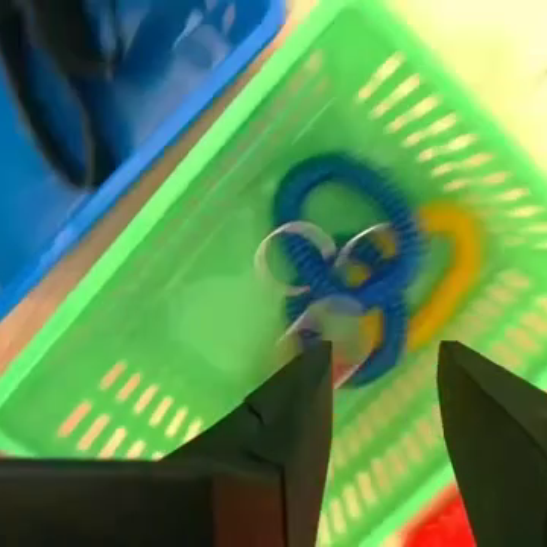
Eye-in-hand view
left/right distance from the fingertips to the green basket at [137, 411]
A: 8.0 cm to the right
B: 8.0 cm to the left
Answer: B
Measured only along the gripper's pointing direction, how far away from the fingertips is the green basket at [137, 411]?
A: 8.5 cm
B: 15.2 cm
C: 4.8 cm
Answer: C
How far is the green basket at [137, 411] from the tool's pointing line, up or down, in the wrist camera image?
A: 4.6 cm down
B: 4.6 cm up
Answer: A
